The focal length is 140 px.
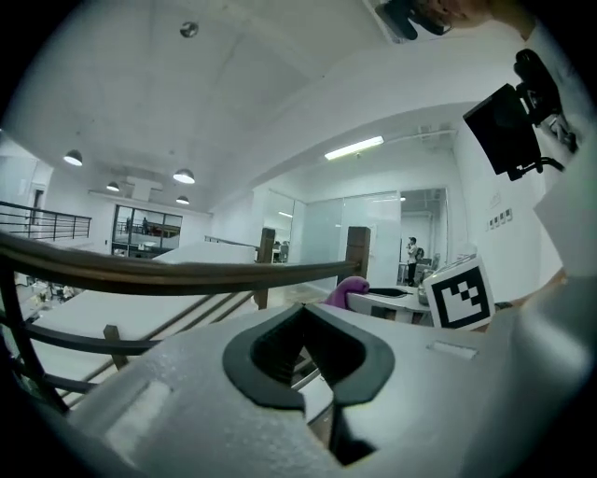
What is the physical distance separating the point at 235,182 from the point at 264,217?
1.11 meters

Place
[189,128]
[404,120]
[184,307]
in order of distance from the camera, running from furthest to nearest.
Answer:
[189,128] > [184,307] > [404,120]

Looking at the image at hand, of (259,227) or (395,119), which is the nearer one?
(395,119)

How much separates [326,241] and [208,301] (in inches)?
108.01

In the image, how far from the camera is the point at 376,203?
264.9cm

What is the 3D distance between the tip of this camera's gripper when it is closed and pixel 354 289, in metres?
0.14

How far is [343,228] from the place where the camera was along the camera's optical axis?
3146 mm

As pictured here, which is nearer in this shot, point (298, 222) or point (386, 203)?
point (386, 203)

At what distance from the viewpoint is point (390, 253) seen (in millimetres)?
2342

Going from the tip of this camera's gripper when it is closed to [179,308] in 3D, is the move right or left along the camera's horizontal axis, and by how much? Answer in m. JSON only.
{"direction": "left", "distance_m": 1.391}

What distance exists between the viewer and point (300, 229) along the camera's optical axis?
396.6 cm

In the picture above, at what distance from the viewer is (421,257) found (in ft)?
11.96

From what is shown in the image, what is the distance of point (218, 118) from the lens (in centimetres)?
228.8

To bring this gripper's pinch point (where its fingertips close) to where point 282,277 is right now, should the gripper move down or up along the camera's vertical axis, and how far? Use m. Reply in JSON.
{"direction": "down", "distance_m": 0.096}

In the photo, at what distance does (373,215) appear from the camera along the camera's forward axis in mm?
2679

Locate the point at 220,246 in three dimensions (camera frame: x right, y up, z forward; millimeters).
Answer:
(-993, -142, 1630)

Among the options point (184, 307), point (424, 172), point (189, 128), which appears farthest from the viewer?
point (189, 128)

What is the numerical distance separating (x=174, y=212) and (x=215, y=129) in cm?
479.5

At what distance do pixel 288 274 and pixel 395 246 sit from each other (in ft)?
8.31

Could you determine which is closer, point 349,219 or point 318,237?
point 349,219

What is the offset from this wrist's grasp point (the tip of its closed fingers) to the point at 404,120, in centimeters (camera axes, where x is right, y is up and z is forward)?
(81.7, 95.3, 66.0)

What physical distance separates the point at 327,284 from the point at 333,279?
0.20 metres

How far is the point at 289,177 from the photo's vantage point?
3616mm

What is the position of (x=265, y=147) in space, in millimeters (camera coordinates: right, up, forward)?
(-590, 1512, 2162)

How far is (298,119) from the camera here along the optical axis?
5.272 feet

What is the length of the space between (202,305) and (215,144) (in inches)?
153.52

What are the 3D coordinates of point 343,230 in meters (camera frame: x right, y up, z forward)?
(1.009, 0.106, 3.140)
